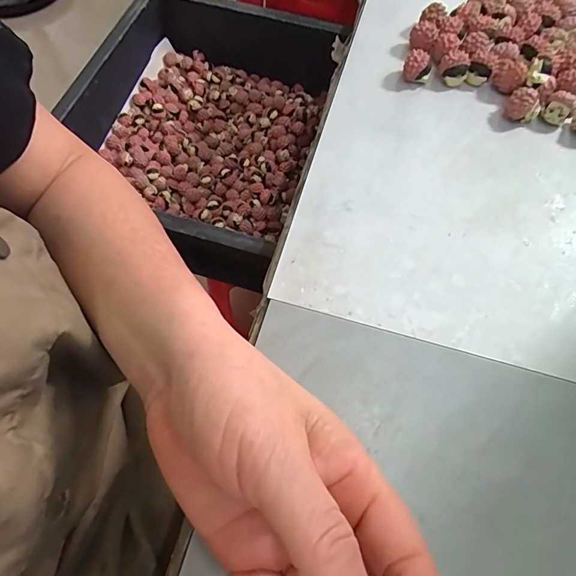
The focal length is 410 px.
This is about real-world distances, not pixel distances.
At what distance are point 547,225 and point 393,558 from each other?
0.212 metres

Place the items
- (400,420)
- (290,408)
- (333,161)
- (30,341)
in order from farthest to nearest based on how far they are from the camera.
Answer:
(333,161), (400,420), (30,341), (290,408)

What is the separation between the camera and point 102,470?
24.8 centimetres

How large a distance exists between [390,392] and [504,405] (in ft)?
0.186

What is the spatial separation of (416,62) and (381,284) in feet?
0.567

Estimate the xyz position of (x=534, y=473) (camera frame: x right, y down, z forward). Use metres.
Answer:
(0.117, 0.088, 0.192)

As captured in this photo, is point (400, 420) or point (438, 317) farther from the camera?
point (438, 317)

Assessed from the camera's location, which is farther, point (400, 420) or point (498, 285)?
point (498, 285)

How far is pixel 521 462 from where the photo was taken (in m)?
0.194

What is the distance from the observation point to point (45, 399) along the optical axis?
21.4 cm

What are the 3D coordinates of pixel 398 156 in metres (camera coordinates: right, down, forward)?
(0.074, -0.088, 0.272)

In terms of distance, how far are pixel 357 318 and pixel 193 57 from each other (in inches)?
26.43

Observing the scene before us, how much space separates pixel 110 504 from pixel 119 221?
18.1 centimetres

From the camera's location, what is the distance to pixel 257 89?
0.673 metres

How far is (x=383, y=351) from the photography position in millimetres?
216

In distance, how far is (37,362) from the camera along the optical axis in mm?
184

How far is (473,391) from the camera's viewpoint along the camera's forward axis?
0.206 m

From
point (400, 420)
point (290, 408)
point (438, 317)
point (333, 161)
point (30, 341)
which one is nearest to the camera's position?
point (290, 408)

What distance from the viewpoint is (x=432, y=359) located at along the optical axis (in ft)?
0.703

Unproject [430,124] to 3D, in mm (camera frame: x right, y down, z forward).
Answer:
(98, -113, 281)

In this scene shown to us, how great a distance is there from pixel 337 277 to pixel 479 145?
0.144m

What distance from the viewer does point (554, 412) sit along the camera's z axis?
0.203 meters
